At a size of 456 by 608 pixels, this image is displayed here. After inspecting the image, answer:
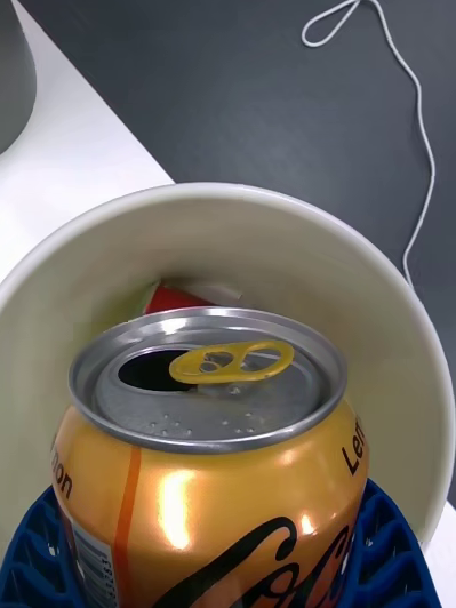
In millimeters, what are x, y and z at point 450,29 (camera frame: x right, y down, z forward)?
(227, -280, 474)

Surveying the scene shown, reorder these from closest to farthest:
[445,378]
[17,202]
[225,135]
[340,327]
[445,378]
[340,327]
[17,202]
[225,135]

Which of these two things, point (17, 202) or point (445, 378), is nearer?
point (445, 378)

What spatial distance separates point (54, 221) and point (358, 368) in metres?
0.290

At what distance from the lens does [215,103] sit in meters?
0.426

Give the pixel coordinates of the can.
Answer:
(215, 506)

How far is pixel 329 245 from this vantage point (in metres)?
0.206

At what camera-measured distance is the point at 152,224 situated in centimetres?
21.0

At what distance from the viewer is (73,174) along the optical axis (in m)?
0.398

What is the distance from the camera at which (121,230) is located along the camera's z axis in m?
0.200

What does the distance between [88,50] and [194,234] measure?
0.896 feet

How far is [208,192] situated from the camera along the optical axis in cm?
18.4

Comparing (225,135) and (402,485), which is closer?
(402,485)

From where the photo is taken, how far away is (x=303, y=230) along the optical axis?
0.674 ft

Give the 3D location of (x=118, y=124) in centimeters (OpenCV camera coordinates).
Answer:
(-9.7, -15.8, 39.9)

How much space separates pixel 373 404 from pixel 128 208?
0.532ft

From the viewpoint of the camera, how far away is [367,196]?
45.2 cm

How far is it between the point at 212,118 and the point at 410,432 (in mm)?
333
